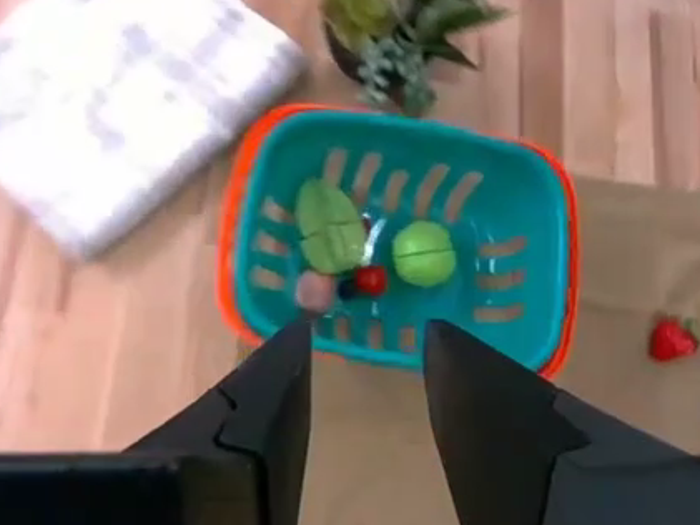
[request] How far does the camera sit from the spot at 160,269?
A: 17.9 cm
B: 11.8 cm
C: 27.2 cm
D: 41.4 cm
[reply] D
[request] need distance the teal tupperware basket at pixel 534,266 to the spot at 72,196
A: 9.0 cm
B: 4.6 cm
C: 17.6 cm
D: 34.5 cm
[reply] D
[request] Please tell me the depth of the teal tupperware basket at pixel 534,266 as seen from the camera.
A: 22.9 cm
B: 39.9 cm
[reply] B
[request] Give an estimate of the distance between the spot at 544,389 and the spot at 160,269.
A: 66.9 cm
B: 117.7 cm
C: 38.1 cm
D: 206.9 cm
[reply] C
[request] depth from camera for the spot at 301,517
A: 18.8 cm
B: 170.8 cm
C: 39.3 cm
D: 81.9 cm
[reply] C
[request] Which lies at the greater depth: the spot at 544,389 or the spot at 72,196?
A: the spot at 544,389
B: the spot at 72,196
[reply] B
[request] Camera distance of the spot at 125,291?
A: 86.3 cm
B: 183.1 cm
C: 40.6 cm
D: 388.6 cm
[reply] C
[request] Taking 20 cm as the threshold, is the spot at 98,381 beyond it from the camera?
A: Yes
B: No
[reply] A
